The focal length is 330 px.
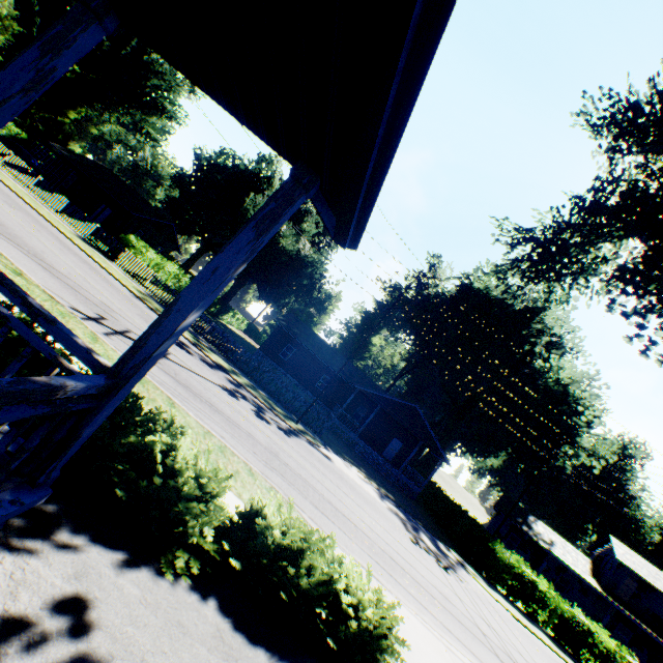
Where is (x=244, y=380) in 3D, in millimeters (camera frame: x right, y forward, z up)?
(-5023, 19250, -2857)

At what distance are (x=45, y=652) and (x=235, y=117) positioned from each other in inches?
192

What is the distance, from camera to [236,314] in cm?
5094

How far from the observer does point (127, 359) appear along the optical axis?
2.71 meters

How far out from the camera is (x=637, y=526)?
60219 mm

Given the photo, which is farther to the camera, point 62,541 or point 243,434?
point 243,434

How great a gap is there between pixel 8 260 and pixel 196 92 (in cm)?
6417

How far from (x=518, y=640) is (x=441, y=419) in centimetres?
5261

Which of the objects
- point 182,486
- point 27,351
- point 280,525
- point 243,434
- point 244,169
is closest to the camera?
point 27,351

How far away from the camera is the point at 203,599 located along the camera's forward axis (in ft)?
14.0

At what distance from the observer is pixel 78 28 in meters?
2.98

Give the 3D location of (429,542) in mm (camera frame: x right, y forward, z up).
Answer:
(5343, 18094, -11506)

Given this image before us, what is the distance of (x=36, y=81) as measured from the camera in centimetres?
300

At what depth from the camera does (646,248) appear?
498 inches

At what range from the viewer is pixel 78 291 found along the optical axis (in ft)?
37.3

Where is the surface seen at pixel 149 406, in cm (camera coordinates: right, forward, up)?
(-415, 757, -172)

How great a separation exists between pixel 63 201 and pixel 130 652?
27.0 meters

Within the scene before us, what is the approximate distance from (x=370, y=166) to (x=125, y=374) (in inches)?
96.6

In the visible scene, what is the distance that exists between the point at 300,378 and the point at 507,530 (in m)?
28.0

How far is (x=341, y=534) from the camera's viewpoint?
31.7 ft

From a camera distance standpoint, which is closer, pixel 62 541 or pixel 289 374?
pixel 62 541

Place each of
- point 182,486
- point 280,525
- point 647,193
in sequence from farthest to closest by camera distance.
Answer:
point 647,193 → point 280,525 → point 182,486

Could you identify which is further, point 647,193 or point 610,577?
point 610,577
